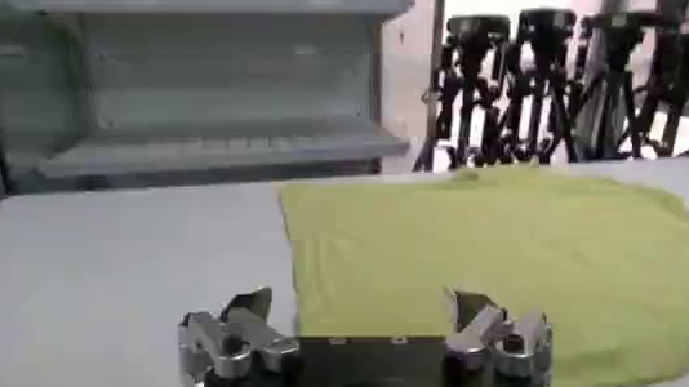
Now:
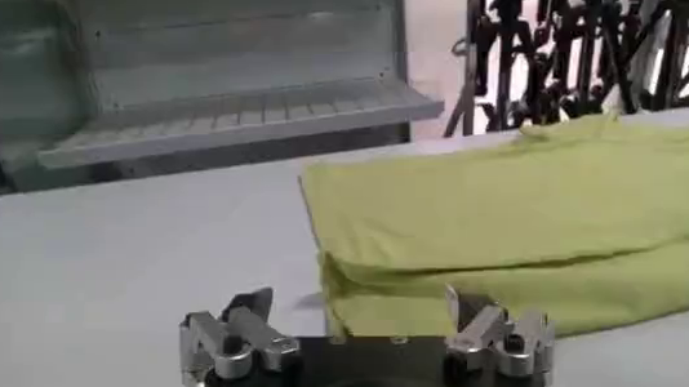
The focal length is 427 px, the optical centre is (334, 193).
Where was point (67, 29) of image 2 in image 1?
[74, 51]
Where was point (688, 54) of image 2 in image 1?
[622, 118]
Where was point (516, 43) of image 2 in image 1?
[476, 96]
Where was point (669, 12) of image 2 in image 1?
[605, 81]
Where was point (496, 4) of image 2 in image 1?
[459, 62]
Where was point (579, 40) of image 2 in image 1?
[530, 98]
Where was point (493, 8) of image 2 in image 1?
[457, 65]
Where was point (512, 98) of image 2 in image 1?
[471, 144]
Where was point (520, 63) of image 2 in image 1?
[478, 114]
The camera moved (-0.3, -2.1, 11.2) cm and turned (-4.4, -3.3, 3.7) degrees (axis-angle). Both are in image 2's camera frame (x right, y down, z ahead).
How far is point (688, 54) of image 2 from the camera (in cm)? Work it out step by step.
Same point in image 1: (622, 118)
Lens distortion: small
Corrected for the turn = (622, 118) rotated by (4.4, 3.3, -3.7) degrees = (658, 59)
Parallax in x = 658 − 688 = -30 px
Pixels from centre = 658 − 334 = 324 px
Depth = (focal length × move right − pixels from centre × move ahead) / parallax = (427 × (-0.3) − 324 × 11.2) / (-30) = (-128.1 − 3628.8) / (-30) = -3756.9 / (-30) = 125.2 cm
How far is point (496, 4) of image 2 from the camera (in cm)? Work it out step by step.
Same point in image 1: (459, 62)
Lens distortion: small
Corrected for the turn = (459, 62) rotated by (4.4, 3.3, -3.7) degrees = (480, 13)
Parallax in x = 480 − 496 = -16 px
Pixels from centre = 480 − 334 = 146 px
Depth = (focal length × move right − pixels from centre × move ahead) / parallax = (427 × (-0.3) − 146 × 11.2) / (-16) = (-128.1 − 1635.2) / (-16) = -1763.3 / (-16) = 110.2 cm
